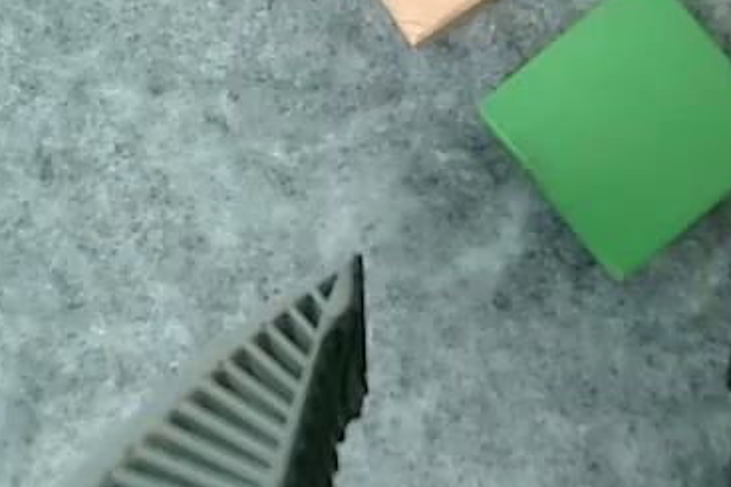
The green square near x=636, y=120 and the grey tabletop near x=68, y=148 are 3.9 in apart.
A gripper closing on the green square needs an opening of about 1.4 in.
